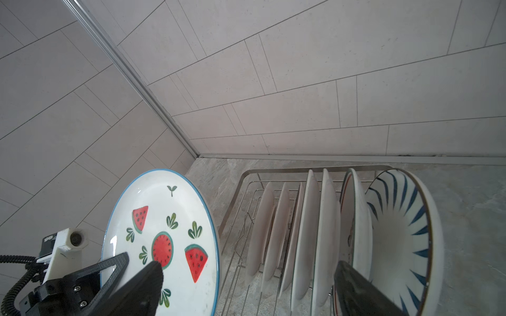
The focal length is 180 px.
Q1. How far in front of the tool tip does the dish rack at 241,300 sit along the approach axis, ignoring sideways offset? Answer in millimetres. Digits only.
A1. 158

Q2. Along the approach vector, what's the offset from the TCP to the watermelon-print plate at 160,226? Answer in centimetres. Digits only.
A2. 11.5

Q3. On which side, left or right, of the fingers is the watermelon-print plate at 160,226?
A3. left

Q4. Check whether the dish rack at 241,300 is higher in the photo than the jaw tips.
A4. no

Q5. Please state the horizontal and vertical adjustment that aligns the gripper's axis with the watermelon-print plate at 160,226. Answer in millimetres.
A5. left by 105; down by 77

